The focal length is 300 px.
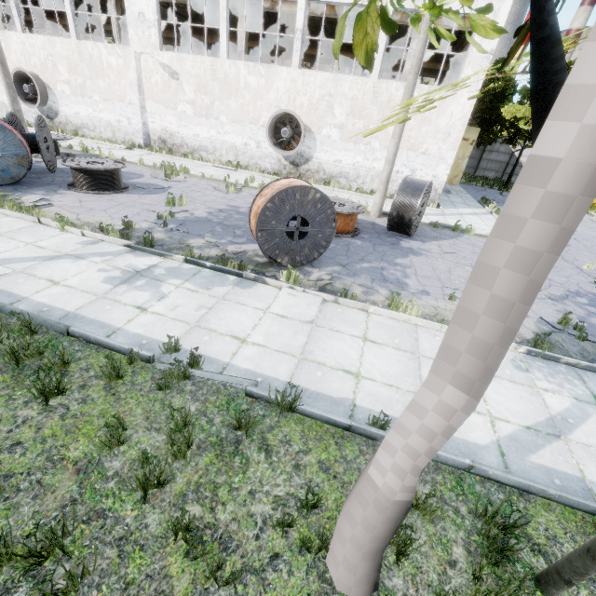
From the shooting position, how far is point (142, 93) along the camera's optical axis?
18.2m

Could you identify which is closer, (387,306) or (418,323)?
(418,323)

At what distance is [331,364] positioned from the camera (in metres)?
4.95

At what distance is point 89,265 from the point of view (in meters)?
6.58

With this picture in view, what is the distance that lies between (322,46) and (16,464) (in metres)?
37.5

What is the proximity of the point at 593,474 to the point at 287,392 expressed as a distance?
13.6 ft

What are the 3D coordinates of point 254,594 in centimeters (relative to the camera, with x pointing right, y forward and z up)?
(-36, 249, -248)

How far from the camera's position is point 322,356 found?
510cm

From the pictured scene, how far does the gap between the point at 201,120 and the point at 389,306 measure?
17526mm

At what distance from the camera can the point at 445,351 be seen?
129 cm

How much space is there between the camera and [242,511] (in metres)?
2.99

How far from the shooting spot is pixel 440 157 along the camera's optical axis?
50.7 ft

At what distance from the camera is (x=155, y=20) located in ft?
53.0

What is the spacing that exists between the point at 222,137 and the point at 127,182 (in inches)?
301

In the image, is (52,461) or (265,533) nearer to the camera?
(265,533)

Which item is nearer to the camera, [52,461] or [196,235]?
[52,461]

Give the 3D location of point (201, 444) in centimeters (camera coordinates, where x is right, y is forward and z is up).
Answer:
(-114, 352, -173)

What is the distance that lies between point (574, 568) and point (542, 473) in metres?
1.52

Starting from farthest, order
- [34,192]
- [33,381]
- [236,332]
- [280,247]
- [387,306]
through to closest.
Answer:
1. [34,192]
2. [280,247]
3. [387,306]
4. [236,332]
5. [33,381]

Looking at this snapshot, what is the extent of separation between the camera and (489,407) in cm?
462

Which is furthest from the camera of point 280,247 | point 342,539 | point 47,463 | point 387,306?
point 280,247

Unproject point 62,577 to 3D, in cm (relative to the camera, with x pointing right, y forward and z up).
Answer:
(-175, 221, -208)

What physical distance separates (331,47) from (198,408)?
119 ft
